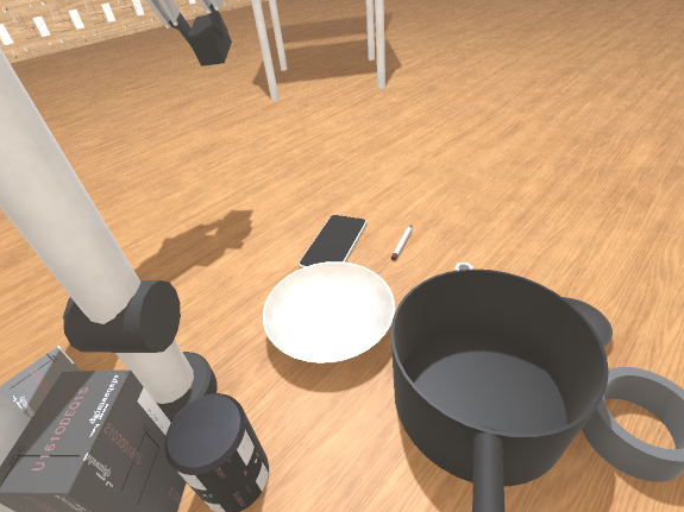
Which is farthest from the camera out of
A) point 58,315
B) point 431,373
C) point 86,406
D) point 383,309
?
point 58,315

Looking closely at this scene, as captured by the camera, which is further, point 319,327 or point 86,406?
point 319,327

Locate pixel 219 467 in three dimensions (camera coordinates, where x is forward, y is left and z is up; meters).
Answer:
(0.331, 0.105, -0.181)

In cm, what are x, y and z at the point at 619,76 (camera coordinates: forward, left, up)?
(121.4, -85.9, 55.8)

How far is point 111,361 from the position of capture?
55.4cm

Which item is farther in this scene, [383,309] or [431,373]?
[383,309]

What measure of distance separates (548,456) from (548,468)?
52 mm

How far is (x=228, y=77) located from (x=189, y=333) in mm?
1413

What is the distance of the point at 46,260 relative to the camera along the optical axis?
1.018 ft

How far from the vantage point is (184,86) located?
1.618m

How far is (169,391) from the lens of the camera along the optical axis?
1.468 ft

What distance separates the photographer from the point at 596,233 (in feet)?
2.202

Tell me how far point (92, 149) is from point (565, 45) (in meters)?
1.755

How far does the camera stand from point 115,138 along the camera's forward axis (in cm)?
123.0

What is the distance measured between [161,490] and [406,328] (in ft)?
1.003

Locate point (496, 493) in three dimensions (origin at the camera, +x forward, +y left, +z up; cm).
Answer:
(28.4, -11.1, -17.1)

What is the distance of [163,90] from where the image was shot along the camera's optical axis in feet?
5.233

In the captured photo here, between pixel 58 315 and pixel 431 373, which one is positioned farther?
pixel 58 315

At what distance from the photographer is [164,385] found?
43.8cm

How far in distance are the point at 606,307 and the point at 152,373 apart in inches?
23.36

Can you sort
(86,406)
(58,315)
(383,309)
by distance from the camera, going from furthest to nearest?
(58,315) > (383,309) > (86,406)

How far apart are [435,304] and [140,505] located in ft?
1.213

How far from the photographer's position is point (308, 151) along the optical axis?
1.020m
